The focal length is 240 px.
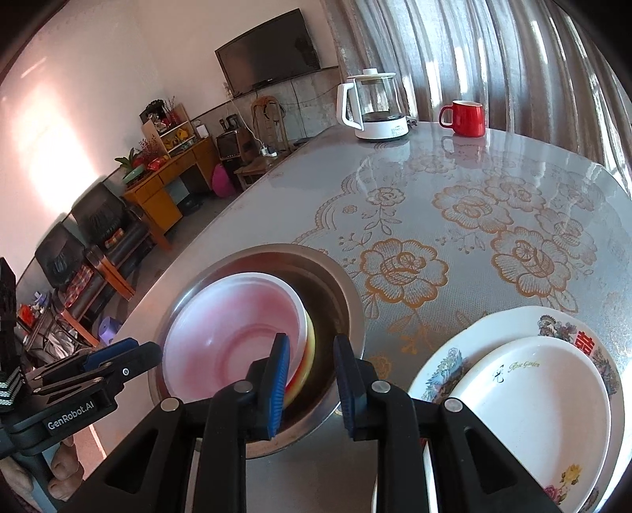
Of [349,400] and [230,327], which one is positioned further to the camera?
[230,327]

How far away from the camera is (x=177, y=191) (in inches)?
97.74

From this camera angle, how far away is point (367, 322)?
0.195m

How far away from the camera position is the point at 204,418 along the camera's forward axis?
0.063 metres

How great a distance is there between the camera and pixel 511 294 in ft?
0.540

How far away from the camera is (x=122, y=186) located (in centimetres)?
192.5

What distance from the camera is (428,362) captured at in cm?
11.8

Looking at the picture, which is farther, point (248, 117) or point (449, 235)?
point (248, 117)

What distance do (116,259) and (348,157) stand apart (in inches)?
89.57

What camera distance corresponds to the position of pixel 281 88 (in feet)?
5.220

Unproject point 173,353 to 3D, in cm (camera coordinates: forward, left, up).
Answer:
(15.4, 10.3, -5.8)

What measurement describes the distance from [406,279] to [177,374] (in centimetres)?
20.8

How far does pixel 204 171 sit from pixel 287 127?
111.4cm

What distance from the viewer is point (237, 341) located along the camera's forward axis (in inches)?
7.26

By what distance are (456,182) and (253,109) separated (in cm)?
217.8

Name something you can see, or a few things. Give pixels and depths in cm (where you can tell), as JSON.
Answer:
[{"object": "small white plate", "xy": [545, 414]}, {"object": "flowered plate", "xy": [510, 328], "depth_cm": 11.5}, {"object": "basin", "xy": [336, 292], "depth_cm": 16.6}, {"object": "red mug", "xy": [466, 117], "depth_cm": 38.4}, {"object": "floral tablecloth", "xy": [435, 221], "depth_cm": 25.6}, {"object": "pink-white bowl", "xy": [229, 336], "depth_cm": 18.4}]

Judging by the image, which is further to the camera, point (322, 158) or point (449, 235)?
point (322, 158)

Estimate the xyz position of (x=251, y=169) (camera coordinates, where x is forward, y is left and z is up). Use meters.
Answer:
(1.855, 0.500, 0.896)
